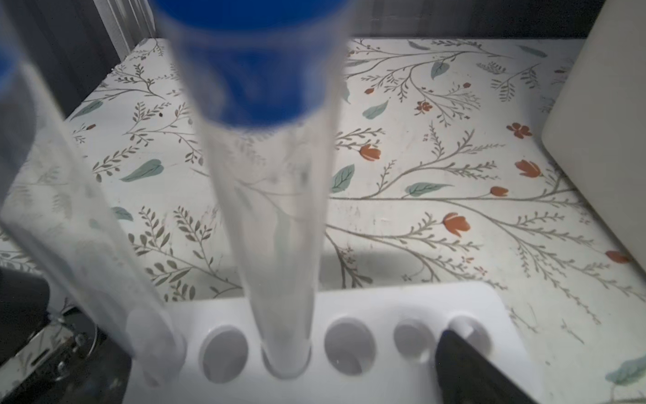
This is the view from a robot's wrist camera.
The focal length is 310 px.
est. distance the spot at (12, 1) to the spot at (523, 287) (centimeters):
44.3
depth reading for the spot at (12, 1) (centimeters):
23.1
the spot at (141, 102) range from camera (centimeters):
27.3
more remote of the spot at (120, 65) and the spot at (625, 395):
spot at (120, 65)
